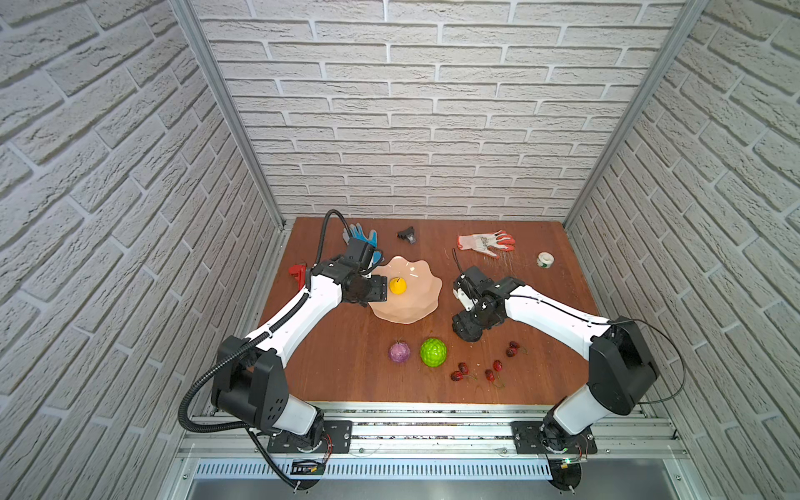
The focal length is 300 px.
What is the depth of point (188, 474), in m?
0.697
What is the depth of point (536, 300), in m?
0.575
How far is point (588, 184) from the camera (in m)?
1.113
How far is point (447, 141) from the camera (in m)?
1.018
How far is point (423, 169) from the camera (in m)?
1.098
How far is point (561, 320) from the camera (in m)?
0.524
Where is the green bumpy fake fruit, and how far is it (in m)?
(433, 351), 0.832 m
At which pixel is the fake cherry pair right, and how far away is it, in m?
(513, 346), 0.896 m
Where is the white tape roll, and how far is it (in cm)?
(544, 259), 111.0 cm
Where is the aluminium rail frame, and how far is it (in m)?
(385, 451), 0.743 m
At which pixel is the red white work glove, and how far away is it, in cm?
(483, 243), 117.9 cm
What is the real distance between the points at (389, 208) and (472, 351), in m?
0.639
